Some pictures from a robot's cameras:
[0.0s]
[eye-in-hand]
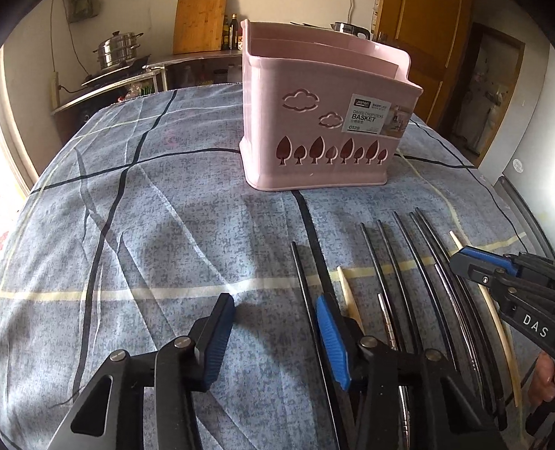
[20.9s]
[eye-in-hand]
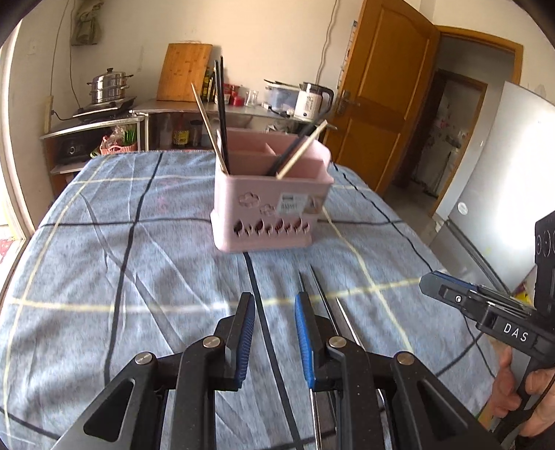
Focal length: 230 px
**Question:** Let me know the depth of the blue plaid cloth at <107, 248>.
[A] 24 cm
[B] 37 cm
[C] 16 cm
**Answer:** [A]

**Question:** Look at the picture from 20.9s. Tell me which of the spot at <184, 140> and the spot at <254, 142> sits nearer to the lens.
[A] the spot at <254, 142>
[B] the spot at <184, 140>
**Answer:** [A]

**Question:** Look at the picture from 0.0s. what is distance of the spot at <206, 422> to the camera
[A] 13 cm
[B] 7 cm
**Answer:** [B]

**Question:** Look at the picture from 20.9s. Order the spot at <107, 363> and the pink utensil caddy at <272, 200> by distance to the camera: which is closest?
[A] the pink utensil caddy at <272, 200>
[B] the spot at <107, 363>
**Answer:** [B]

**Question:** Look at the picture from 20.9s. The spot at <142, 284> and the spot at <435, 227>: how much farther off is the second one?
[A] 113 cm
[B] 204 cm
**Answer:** [B]

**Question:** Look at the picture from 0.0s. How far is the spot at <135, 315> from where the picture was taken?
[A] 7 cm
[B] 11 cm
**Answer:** [B]

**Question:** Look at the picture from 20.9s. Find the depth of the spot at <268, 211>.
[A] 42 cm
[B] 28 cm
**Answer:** [B]

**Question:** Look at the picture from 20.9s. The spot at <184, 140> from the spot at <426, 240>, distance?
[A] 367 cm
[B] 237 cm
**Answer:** [B]

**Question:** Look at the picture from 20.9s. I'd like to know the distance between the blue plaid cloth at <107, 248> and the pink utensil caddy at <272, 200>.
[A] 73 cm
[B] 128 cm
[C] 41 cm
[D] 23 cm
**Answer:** [D]

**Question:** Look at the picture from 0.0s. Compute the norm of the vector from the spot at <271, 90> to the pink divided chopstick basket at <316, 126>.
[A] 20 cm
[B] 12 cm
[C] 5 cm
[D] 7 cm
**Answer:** [C]

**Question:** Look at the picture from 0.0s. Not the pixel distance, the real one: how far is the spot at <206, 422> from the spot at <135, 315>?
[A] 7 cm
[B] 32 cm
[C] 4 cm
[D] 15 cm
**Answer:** [A]

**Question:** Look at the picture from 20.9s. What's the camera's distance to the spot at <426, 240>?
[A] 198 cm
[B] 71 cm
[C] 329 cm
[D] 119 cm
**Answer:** [A]

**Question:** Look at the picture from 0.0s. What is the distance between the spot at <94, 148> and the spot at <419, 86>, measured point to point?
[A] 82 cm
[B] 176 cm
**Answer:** [B]

